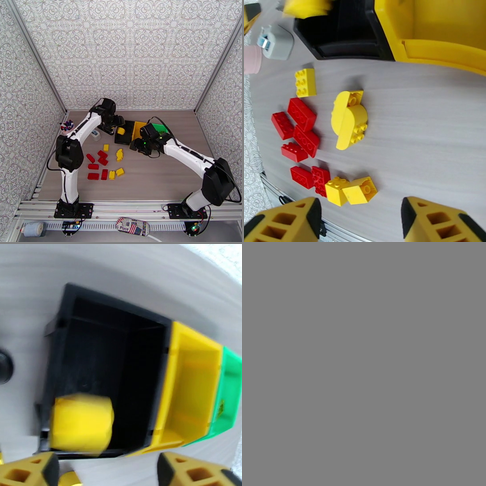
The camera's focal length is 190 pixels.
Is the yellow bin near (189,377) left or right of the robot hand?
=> right
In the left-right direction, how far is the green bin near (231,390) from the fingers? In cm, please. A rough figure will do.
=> right 26 centimeters
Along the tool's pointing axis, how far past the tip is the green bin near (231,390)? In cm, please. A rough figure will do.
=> 20 centimeters
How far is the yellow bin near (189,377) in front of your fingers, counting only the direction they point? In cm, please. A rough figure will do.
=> 19 centimeters
